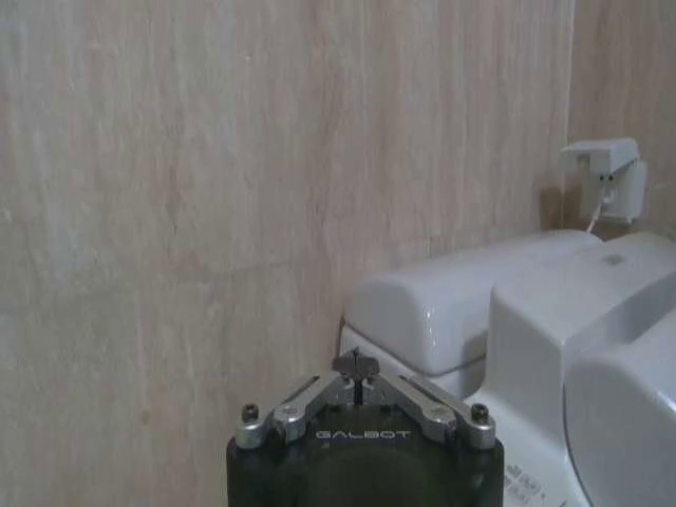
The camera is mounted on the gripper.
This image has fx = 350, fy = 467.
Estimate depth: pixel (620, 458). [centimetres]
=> 22.3cm
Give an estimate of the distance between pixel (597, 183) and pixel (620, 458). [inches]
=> 26.1in
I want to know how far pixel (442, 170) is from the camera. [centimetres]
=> 57.9cm
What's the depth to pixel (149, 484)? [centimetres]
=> 35.2cm
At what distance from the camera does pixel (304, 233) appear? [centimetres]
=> 43.9cm
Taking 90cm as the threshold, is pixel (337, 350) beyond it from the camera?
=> No
